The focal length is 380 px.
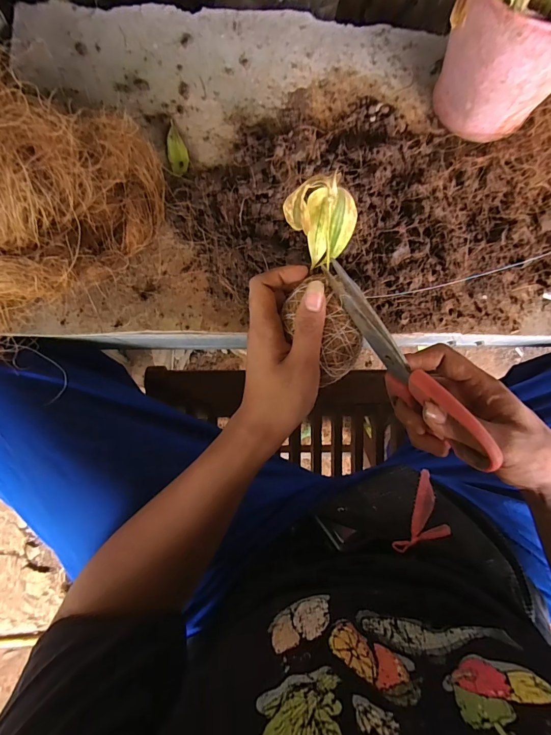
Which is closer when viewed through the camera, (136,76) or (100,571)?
(100,571)

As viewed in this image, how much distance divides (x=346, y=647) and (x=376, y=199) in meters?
0.398

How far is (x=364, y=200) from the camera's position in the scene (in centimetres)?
40.3

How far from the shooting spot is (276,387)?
0.294 metres

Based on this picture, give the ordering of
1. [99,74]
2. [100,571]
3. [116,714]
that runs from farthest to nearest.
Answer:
[99,74] → [100,571] → [116,714]

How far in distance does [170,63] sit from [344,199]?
345mm

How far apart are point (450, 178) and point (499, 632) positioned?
43.9 cm

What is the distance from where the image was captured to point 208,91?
17.37 inches

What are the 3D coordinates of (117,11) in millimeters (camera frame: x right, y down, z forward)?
(-188, -423, 449)

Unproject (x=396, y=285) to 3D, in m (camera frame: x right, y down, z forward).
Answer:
(0.133, -0.090, 0.414)

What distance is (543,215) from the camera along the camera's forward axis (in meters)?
0.422

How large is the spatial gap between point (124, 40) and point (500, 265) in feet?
1.692

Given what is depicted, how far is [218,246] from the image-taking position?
406 mm

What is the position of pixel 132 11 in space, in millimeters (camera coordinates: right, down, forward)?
(-170, -422, 448)

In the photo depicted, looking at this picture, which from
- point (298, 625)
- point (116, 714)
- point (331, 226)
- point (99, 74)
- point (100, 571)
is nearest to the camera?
point (116, 714)

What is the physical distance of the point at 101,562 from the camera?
32.4 cm

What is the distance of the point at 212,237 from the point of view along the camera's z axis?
411mm

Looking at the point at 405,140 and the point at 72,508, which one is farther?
the point at 405,140

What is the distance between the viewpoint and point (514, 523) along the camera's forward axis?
40.5 centimetres

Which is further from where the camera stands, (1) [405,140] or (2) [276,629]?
(1) [405,140]

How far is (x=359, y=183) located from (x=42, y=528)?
0.486 m

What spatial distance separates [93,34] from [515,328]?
0.598m

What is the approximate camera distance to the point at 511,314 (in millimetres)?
435
